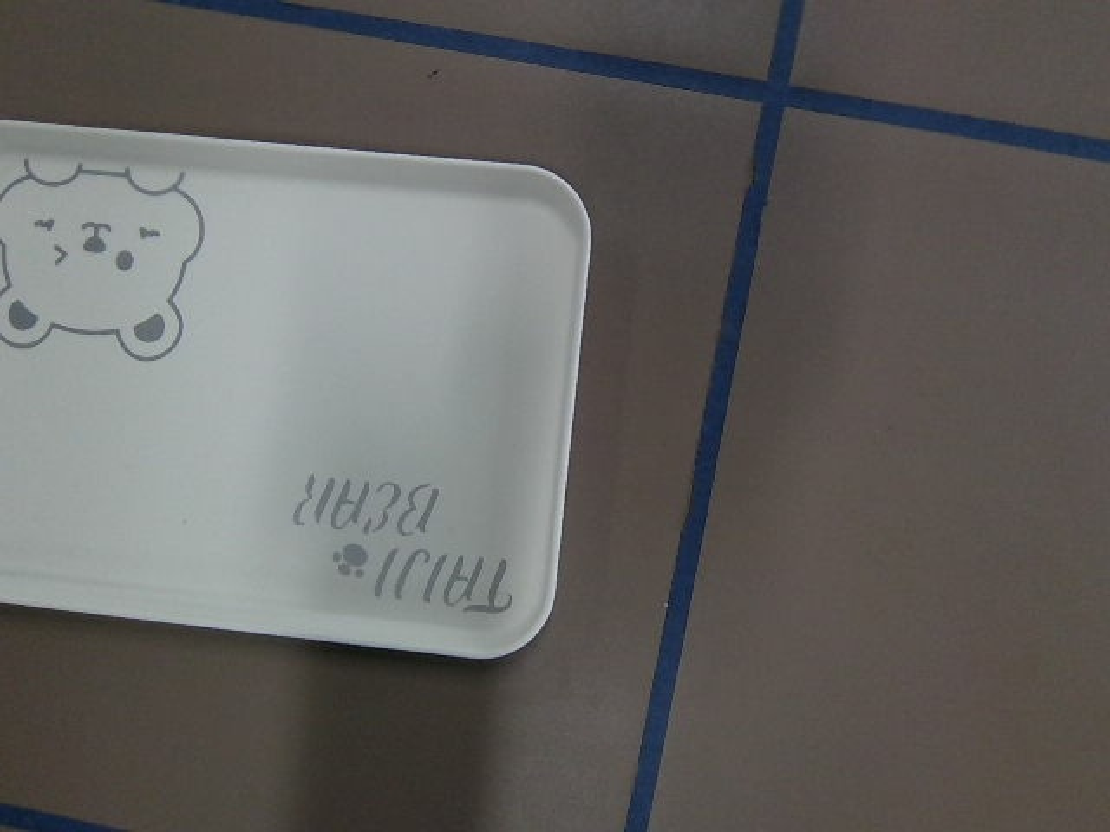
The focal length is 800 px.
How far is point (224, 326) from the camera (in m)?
0.375
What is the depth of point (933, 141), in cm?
36.9
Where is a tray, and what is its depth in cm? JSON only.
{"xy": [290, 363], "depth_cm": 37.3}
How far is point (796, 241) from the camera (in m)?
0.369
